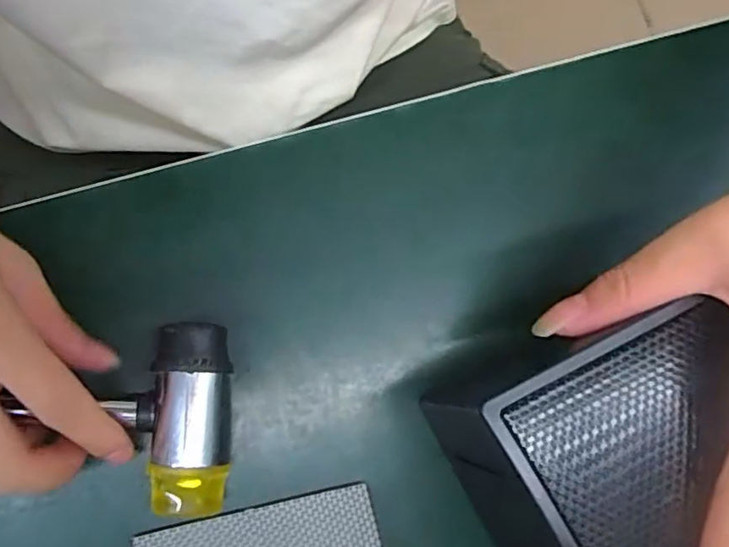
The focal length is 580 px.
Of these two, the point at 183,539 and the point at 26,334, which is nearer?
the point at 26,334

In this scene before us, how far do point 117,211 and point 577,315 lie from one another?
0.20 m

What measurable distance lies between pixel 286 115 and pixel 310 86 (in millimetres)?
28

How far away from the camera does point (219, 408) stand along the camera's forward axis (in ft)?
0.79

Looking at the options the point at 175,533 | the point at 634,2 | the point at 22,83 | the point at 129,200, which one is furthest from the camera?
the point at 634,2

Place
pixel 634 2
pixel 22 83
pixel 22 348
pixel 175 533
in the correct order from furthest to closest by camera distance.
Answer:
pixel 634 2 > pixel 22 83 > pixel 175 533 > pixel 22 348

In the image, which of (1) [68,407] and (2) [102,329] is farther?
(2) [102,329]

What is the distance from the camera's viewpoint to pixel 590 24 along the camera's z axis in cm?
128.8

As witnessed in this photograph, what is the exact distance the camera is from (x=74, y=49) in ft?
1.08

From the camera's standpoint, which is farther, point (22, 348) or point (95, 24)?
point (95, 24)

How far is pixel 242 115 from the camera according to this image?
43.1 cm

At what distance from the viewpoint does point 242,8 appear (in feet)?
1.29

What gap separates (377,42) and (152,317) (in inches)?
11.77

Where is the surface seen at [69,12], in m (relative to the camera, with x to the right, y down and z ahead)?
(-0.172, -0.152, 0.317)

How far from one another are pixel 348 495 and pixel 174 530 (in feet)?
0.26

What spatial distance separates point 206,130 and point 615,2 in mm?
1112

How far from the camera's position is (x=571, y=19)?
1.29 meters

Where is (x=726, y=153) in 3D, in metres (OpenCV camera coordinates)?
(0.184, -0.062, 0.359)

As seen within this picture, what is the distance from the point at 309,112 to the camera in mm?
460

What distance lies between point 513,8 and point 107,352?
1252 mm

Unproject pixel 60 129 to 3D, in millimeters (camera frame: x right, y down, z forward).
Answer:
(-230, -110, 409)

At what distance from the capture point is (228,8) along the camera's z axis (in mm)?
387

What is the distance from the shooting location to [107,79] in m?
0.36
